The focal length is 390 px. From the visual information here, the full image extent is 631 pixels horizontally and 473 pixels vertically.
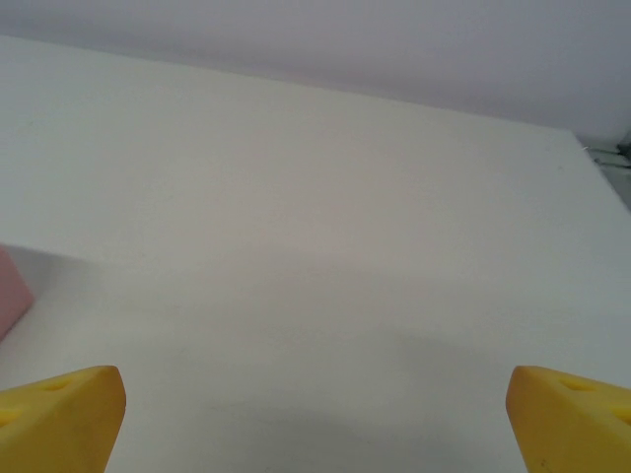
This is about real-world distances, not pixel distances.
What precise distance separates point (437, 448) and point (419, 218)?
0.156 m

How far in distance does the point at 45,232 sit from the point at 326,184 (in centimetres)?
18.9

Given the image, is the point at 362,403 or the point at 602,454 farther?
the point at 362,403

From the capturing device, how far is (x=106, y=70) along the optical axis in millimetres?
407

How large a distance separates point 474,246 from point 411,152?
12.0cm

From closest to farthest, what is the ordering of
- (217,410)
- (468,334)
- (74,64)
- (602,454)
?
(602,454)
(217,410)
(468,334)
(74,64)

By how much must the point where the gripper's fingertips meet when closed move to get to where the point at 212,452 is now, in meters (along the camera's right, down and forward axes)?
(-0.044, 0.053, 0.063)

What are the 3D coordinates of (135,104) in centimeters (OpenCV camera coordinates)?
(-17.2, -12.4, 36.1)

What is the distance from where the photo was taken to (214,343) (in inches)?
7.57

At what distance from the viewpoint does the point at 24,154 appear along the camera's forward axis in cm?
29.0

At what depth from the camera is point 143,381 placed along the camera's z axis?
0.575ft

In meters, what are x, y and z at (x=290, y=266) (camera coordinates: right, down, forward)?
(-0.016, 0.019, 0.234)

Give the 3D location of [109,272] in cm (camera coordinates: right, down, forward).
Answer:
(-11.8, 2.1, 21.8)

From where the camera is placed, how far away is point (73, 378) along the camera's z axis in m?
0.082

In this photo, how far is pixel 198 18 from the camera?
0.449 meters

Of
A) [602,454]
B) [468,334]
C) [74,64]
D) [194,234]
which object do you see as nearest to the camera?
[602,454]

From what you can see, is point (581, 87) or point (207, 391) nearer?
point (207, 391)

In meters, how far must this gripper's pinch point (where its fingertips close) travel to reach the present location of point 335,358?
0.103

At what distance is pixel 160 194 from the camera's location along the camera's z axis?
27.1 cm

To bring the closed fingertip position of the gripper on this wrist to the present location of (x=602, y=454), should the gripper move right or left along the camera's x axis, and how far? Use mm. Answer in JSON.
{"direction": "right", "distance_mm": 48}

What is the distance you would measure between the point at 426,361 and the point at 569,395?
12.6cm

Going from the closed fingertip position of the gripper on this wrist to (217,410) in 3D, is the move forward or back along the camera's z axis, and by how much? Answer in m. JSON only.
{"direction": "forward", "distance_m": 0.076}

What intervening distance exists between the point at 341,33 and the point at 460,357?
38.0 centimetres

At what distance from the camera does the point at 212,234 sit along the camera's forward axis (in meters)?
0.248

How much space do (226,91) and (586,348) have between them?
0.373 metres

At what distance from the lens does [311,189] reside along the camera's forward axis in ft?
0.957
